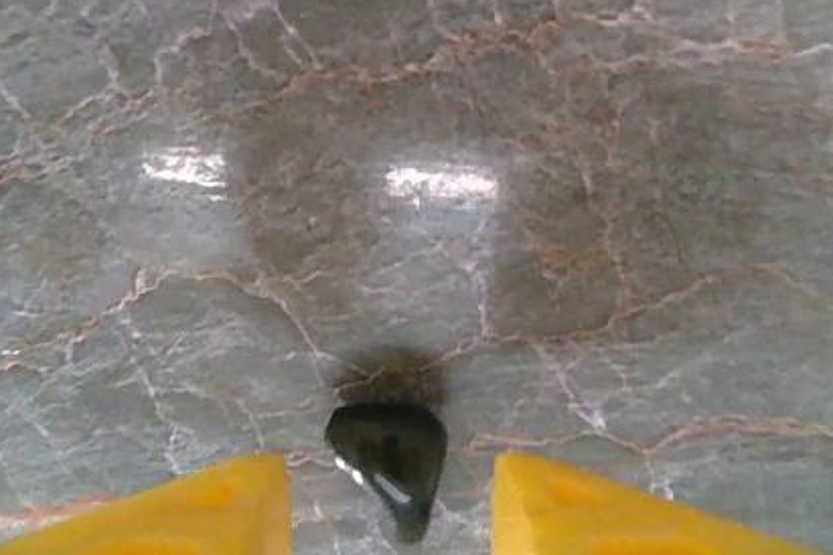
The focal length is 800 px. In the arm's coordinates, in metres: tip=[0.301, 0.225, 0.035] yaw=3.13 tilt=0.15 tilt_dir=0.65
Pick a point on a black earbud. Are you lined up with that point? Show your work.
Black earbud: at (386, 458)
Going straight down, the gripper lands at: (405, 392)
Error right in the image: about -0.002 m
Error up in the image: about -0.006 m
Image right, in the arm's axes = (cos(yaw), sin(yaw)) = (cos(3.13), sin(3.13)) = (-1.000, 0.012)
Image up, in the arm's axes = (-sin(yaw), cos(yaw)) = (-0.012, -1.000)
Move = error right * image right + error up * image up = -0.002 * (-1.000, 0.012) + (-0.006) * (-0.012, -1.000) = (0.002, 0.006) m
Goal = tip + move = (0.301, 0.225) + (0.002, 0.006) = (0.303, 0.231) m
Length of the move = sqrt(0.002^2 + 0.006^2) = 0.006 m
Lined up (within 0.02 m)? 0.006 < 0.02, so yes
